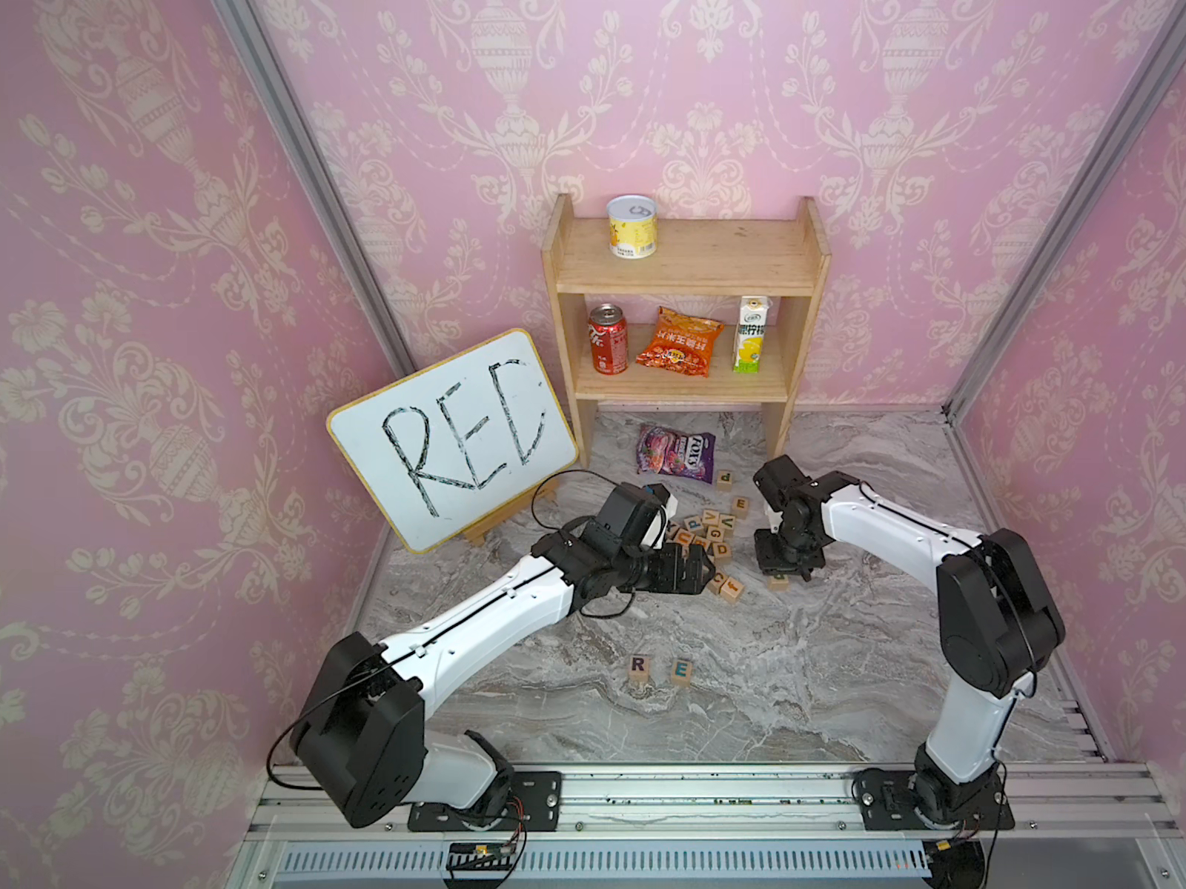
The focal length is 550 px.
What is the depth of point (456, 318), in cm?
108.3
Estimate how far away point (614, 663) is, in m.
0.878
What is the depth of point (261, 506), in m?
0.766
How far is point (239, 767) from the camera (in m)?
0.726
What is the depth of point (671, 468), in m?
1.093
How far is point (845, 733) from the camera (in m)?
0.813
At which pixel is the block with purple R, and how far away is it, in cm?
(640, 668), 84.4 cm
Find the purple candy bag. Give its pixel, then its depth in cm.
(660, 450), 110.5 cm
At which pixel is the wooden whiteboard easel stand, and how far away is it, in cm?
(476, 536), 97.6 cm
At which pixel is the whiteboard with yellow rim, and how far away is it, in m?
(447, 444), 0.915 m
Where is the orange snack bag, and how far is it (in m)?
(686, 344), 0.982 m
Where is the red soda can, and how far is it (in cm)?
(608, 327), 91.0 cm
